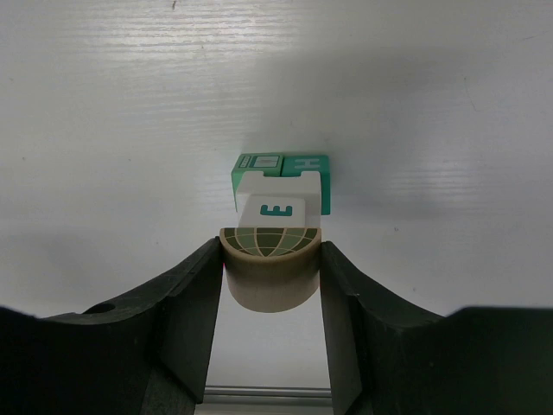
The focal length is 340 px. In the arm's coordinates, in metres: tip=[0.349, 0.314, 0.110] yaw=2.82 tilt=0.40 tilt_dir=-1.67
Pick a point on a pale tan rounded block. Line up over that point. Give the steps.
Pale tan rounded block: pixel (265, 284)
Going straight down, the gripper lands at: (270, 248)
Offset right in the image ≈ 0.001 m
Offset up in the image ≈ -0.003 m
Image right, in the arm's axes = (cos(yaw), sin(yaw)) = (cos(2.82), sin(2.82)) = (-0.949, 0.316)
Image up, in the arm's axes = (-sin(yaw), cos(yaw)) = (-0.316, -0.949)
Move = offset right * image right + offset up * image up = 0.001 * (-0.949, 0.316) + (-0.003) * (-0.316, -0.949) = (0.000, 0.003) m
Goal = tip + move = (0.349, 0.314) + (0.000, 0.003) = (0.349, 0.317) m
Length of the move = sqrt(0.000^2 + 0.003^2) = 0.003 m
Lined up before moving (within 0.02 m)? 0.003 < 0.02, so yes
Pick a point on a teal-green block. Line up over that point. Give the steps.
Teal-green block: pixel (268, 163)
Going straight down, the gripper lands at: (270, 248)
Offset right in the image ≈ -0.011 m
Offset up in the image ≈ 0.011 m
Image right, in the arm's axes = (cos(yaw), sin(yaw)) = (cos(2.82), sin(2.82)) = (-0.949, 0.316)
Image up, in the arm's axes = (-sin(yaw), cos(yaw)) = (-0.316, -0.949)
Move = offset right * image right + offset up * image up = -0.011 * (-0.949, 0.316) + 0.011 * (-0.316, -0.949) = (0.007, -0.014) m
Goal = tip + move = (0.349, 0.314) + (0.007, -0.014) = (0.356, 0.300) m
Length of the move = sqrt(0.007^2 + (-0.014)^2) = 0.016 m
Lined up before moving (within 0.02 m)? 0.016 < 0.02, so yes
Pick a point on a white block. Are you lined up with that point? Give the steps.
White block: pixel (263, 211)
Going straight down, the gripper lands at: (270, 248)
Offset right in the image ≈ -0.005 m
Offset up in the image ≈ 0.009 m
Image right, in the arm's axes = (cos(yaw), sin(yaw)) = (cos(2.82), sin(2.82)) = (-0.949, 0.316)
Image up, in the arm's axes = (-sin(yaw), cos(yaw)) = (-0.316, -0.949)
Move = offset right * image right + offset up * image up = -0.005 * (-0.949, 0.316) + 0.009 * (-0.316, -0.949) = (0.002, -0.010) m
Goal = tip + move = (0.349, 0.314) + (0.002, -0.010) = (0.351, 0.304) m
Length of the move = sqrt(0.002^2 + (-0.010)^2) = 0.010 m
Lined up (within 0.02 m)? 0.010 < 0.02, so yes
